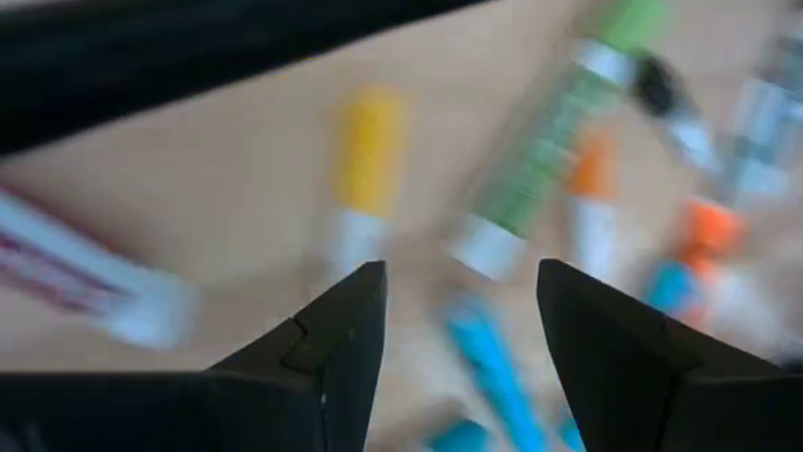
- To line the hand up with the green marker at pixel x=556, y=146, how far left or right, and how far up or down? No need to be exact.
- Right 36 millimeters, then up 20 millimeters.
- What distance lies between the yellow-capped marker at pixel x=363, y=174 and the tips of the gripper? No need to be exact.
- Roughly 50 millimeters.
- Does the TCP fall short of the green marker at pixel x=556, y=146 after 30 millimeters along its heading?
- Yep.
